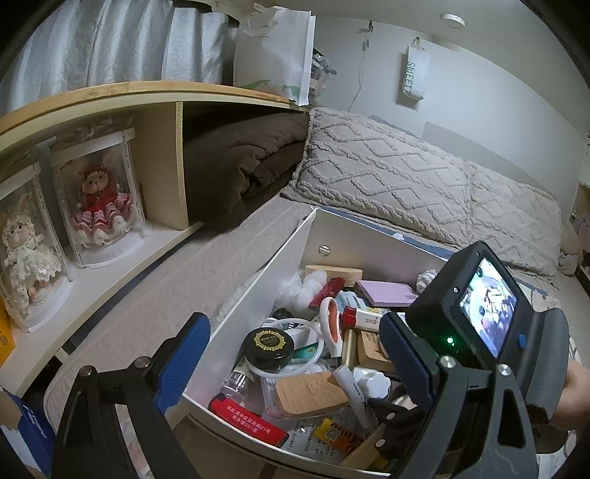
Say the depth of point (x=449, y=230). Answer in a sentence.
From the viewpoint of this photo, point (x=449, y=230) is 62.0 cm away.
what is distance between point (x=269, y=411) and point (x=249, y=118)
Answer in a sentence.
As the crow flies, point (x=269, y=411) to point (x=249, y=118) is 66.3 cm.
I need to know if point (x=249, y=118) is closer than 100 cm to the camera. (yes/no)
yes
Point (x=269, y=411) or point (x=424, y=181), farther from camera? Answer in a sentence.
Between point (x=269, y=411) and point (x=424, y=181), the object deeper in the scene is point (x=424, y=181).
